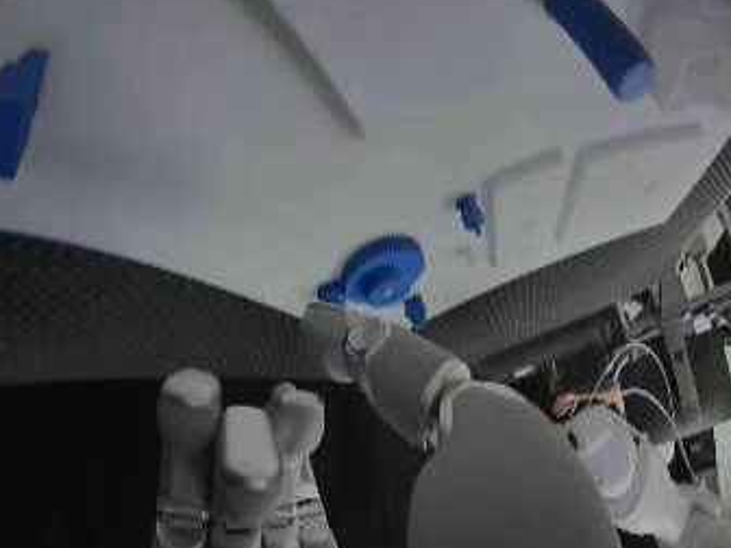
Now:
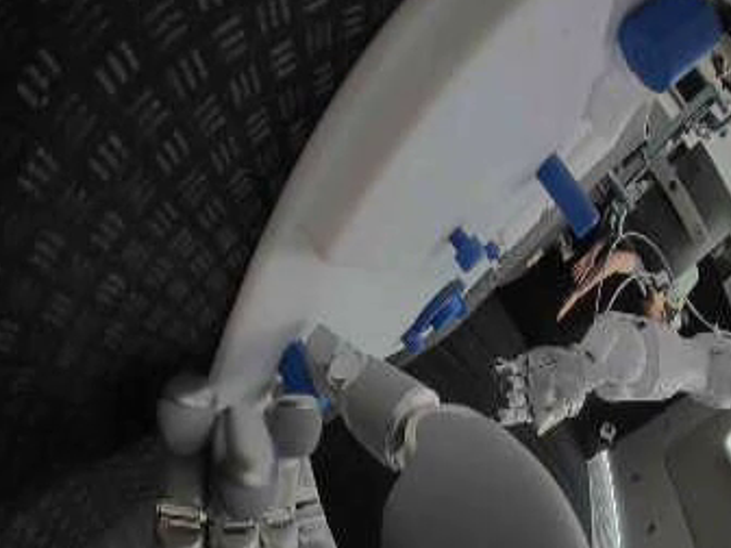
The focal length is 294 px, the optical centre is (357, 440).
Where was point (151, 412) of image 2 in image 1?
on the gripper
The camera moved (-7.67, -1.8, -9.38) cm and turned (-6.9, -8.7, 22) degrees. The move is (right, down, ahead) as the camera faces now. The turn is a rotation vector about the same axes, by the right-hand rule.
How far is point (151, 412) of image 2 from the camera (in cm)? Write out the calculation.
Match in image 1: it moves with the camera, so can't triangulate
Estimated depth ≈ 8.8 cm
